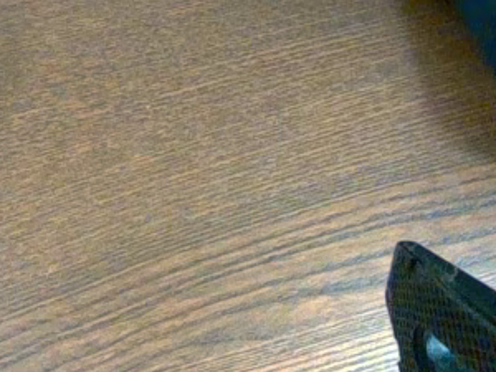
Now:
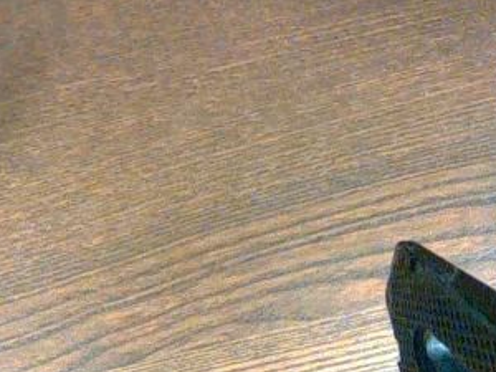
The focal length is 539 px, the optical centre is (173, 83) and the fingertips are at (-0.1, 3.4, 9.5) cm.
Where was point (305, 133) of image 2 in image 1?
[255, 155]
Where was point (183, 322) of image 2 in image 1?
[140, 347]
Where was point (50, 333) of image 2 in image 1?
[5, 365]
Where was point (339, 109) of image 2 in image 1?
[288, 131]
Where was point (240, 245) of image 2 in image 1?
[194, 268]
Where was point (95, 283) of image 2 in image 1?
[51, 312]
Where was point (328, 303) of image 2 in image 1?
[280, 322]
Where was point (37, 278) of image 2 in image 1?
out of view
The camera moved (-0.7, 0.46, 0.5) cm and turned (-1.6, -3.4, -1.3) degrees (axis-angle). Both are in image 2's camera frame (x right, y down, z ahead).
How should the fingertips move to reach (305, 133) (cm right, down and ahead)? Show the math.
Match in image 1: (255, 155)
Lens distortion: small
Corrected for the turn = (255, 155) rotated by (1.6, 3.4, 1.3) degrees = (286, 143)
Shift in x = 286 − 305 = -19 px
Pixels from centre = 286 − 173 = 113 px
Depth = (focal length × move right − pixels from centre × move ahead) / shift = (539 × (-0.7) − 113 × 0.5) / (-19) = (-377.3 − 56.5) / (-19) = -433.8 / (-19) = 22.8 cm
Right of the camera = (x − centre x) × depth / focal length = (305 − 173) × 22.8 / 539 = 5.6 cm
Down from the camera = (y − centre y) × depth / focal length = (133 − 83) × 22.8 / 539 = 2.1 cm
From the fingertips = (right, down, depth) − fingertips = (5.6, 2.1, 22.8) − (-0.1, 3.4, 9.5) = (5.7, -1.3, 13.3) cm
If I closed now, would that point be between the fingertips? no
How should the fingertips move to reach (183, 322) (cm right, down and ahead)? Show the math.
Match in image 1: (140, 347)
Lens distortion: small, but the point shifts too little to triangulate reliably
Depth ≈ 21.3 cm
Right of the camera = (x − centre x) × depth / focal length = (183 − 173) × 21.3 / 539 = 0.4 cm
Down from the camera = (y − centre y) × depth / focal length = (322 − 83) × 21.3 / 539 = 9.4 cm
From the fingertips = (right, down, depth) − fingertips = (0.4, 9.4, 21.3) − (-0.1, 3.4, 9.5) = (0.5, 6.0, 11.8) cm
If I closed now, would that point be between the fingertips? no
